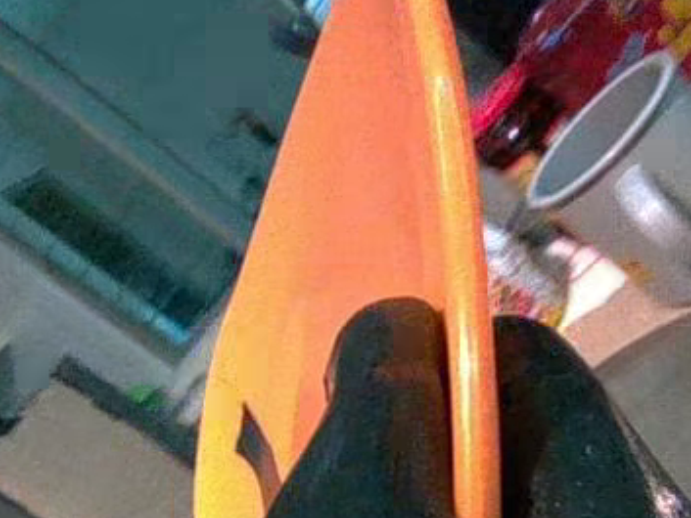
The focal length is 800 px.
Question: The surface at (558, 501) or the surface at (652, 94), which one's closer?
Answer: The surface at (558, 501)

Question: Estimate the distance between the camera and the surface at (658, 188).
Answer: 0.291 m

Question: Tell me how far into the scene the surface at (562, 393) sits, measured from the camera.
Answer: 0.073 m

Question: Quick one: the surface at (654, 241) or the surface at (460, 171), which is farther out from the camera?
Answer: The surface at (654, 241)

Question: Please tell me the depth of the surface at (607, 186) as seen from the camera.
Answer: 0.303 m

